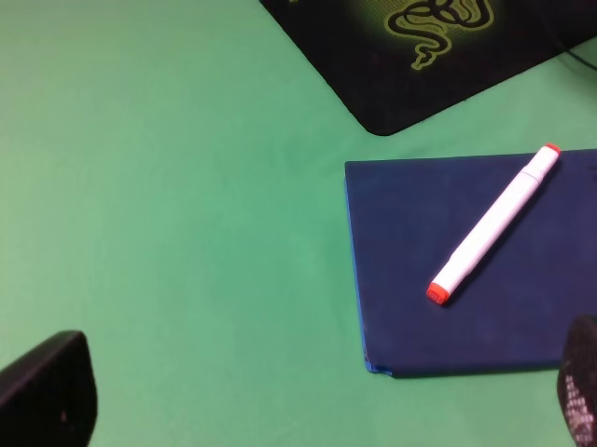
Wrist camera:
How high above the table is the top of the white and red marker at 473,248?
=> 2.7cm
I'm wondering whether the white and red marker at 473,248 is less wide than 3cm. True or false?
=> true
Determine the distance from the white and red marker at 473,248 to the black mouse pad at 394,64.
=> 20.1cm
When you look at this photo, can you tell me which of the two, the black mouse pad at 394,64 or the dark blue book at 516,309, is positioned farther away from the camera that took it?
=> the black mouse pad
